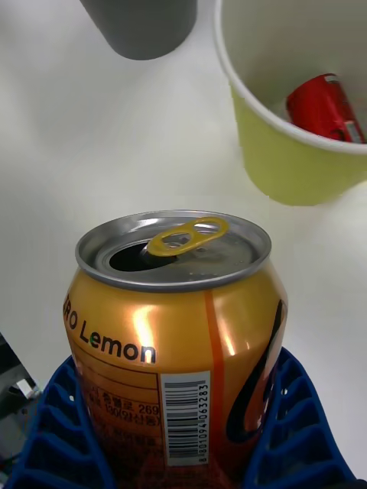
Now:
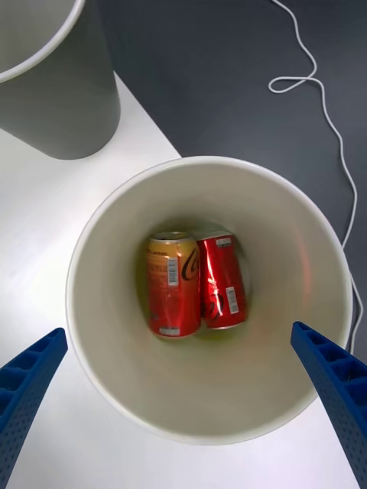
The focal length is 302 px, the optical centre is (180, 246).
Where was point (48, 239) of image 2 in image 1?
[146, 139]
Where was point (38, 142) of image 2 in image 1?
[139, 20]
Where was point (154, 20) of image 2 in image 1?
out of view
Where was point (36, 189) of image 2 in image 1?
[130, 95]
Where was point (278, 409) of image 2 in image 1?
out of view
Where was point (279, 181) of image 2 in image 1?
out of view
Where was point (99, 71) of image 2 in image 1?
out of view
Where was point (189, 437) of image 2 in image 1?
out of view
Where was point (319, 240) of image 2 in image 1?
out of view
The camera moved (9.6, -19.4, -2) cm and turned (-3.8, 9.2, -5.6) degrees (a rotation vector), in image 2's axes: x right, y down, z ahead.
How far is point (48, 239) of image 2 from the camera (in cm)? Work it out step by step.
Match in image 1: (146, 139)
Lens distortion: small
With the camera's turn undone = (146, 139) rotated by (3.8, -9.2, 5.6) degrees = (106, 107)
Parallax in y = 107 − 239 = -132 px
Pixels from centre = 107 − 246 = -139 px
Depth = (focal length × move down − pixels from centre × move ahead) / parallax = (302 × (-19.4) − (-139) × (-2)) / (-132) = (-5858.8 − 278) / (-132) = -6136.8 / (-132) = 46.5 cm
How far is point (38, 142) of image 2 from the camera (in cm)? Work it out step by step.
Match in image 1: (139, 20)
Lens distortion: too large to triangulate
Estimated depth ≈ 37.3 cm
